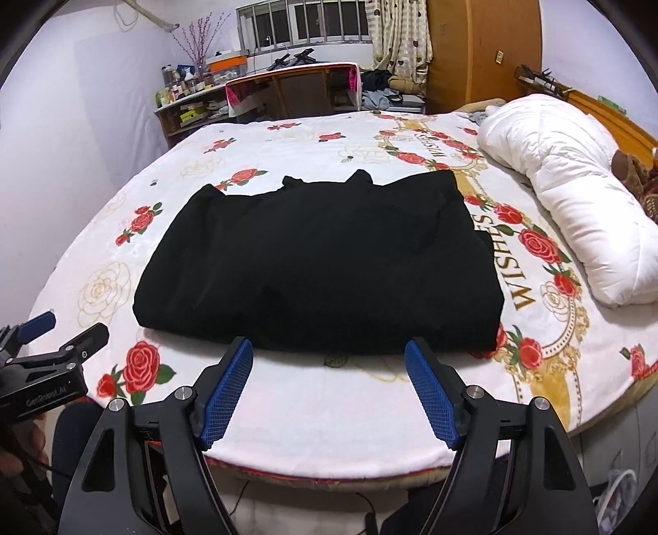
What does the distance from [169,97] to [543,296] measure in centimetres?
248.7

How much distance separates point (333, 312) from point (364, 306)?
0.109ft

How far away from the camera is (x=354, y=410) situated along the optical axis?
26.4 centimetres

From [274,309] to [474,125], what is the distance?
1.41m

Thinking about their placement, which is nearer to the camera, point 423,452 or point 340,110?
point 423,452

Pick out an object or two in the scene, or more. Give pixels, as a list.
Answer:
- rolled white quilt (576, 193)

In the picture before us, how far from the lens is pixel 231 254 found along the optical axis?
31.0 cm

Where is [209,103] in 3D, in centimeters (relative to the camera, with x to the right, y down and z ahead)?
(-95.4, -140.0, 154.1)

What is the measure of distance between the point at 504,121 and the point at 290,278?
0.87 m

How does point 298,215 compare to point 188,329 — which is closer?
point 188,329

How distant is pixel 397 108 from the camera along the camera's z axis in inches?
56.66

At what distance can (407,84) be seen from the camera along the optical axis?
54.52 inches

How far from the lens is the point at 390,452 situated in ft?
0.73

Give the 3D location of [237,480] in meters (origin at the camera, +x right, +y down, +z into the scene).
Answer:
(-0.248, 0.562, 0.492)

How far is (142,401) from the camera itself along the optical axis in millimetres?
267

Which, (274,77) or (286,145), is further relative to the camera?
(274,77)

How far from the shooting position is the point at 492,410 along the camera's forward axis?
0.06 metres

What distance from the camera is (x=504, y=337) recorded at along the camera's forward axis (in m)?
0.30
